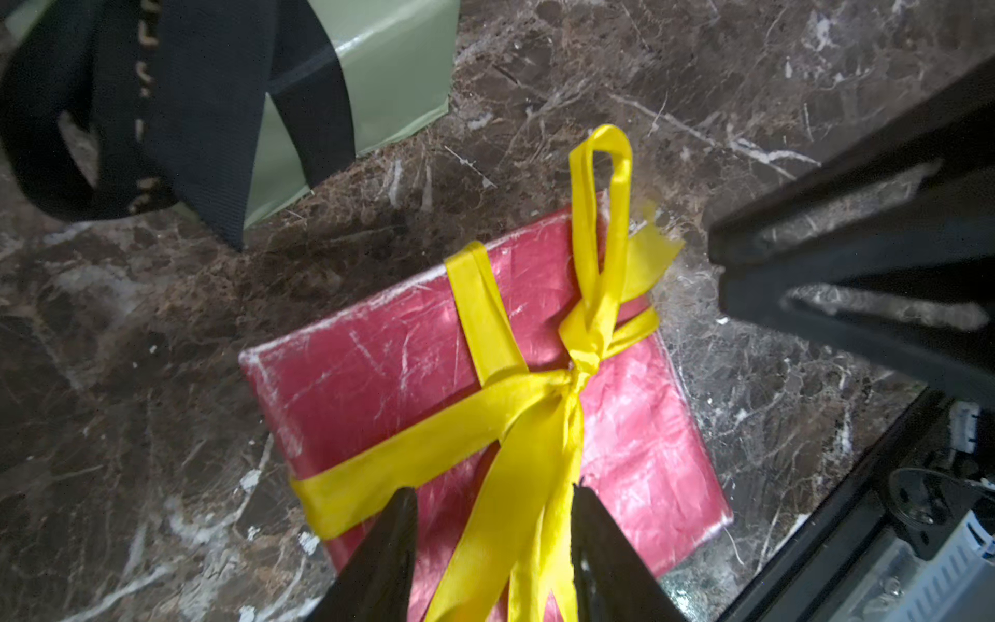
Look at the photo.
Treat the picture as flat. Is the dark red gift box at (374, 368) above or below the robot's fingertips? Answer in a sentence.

The dark red gift box at (374, 368) appears above the robot's fingertips in the picture.

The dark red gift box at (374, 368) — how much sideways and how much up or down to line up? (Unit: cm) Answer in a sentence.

Shift 3.6 cm to the left and 2.6 cm up.

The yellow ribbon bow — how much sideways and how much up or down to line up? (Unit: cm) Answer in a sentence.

Shift 1.0 cm to the right and 1.1 cm up.

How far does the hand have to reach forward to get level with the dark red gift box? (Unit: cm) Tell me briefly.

2.4 cm or so.

